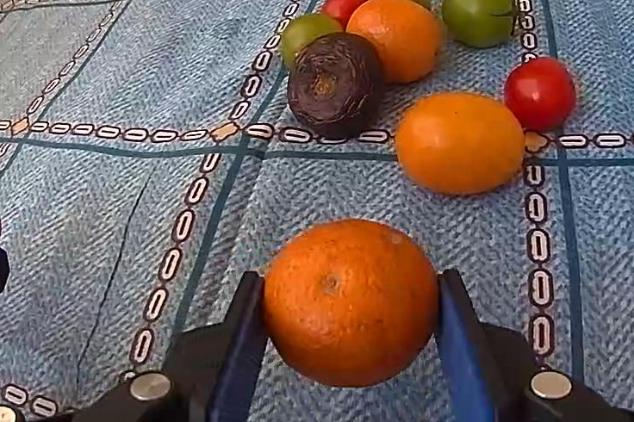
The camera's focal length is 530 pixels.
**To lose sight of the red tomato @ column 539, row 89 as quickly as possible by panning, which way should the camera go, right or left?**
left

**From the camera's view, which side of the red tomato @ column 539, row 89 should I push, left or right, to slide it away from the dark brown fruit @ column 334, row 77?**
left

**Suppose the wrist-camera picture is spun 180 degrees. Of the oval orange fruit @ column 348, row 302 or the red tomato @ column 539, row 89, which ends up closer to the image's bottom?**
the red tomato

**A shout from the camera bounces off each object. Which of the red tomato @ column 539, row 89 or the oval orange fruit @ column 348, row 302 sends its echo back quicker?**
the oval orange fruit

